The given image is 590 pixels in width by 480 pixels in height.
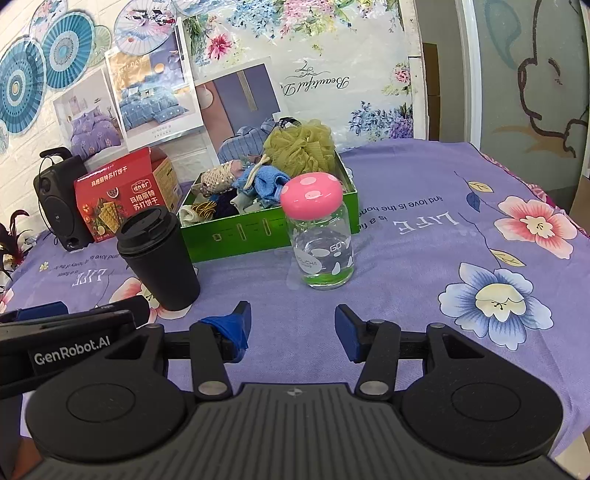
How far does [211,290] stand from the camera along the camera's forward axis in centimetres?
35.7

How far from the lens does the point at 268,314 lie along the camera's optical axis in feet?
1.003

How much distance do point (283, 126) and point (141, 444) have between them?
18.16 inches

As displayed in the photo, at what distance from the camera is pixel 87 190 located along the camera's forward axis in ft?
1.592

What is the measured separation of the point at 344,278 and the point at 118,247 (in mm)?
273

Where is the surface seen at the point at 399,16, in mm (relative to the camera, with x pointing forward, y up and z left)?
(428, 501, -234)

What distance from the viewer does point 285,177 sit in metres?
0.365

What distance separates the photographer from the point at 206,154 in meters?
0.607

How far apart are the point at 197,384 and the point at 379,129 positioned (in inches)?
25.03

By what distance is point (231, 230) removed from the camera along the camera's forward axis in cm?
38.2

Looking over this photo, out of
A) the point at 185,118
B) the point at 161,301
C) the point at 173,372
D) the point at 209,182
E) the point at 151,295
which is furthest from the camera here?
the point at 185,118

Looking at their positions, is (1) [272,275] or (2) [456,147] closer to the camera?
(1) [272,275]

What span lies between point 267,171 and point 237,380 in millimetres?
269

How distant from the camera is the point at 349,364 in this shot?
232 millimetres

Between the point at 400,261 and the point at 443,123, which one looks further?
the point at 443,123

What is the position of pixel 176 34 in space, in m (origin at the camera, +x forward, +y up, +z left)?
(0.430, 0.446, 0.257)

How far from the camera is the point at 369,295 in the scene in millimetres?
298

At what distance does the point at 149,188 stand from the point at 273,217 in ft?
1.024

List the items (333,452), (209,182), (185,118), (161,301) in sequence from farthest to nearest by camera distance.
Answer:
(185,118) → (209,182) → (161,301) → (333,452)

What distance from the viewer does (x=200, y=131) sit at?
1.861ft

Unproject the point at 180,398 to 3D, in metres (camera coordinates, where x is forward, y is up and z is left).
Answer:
(0.050, -0.035, 0.025)

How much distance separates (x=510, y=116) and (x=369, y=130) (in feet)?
1.543
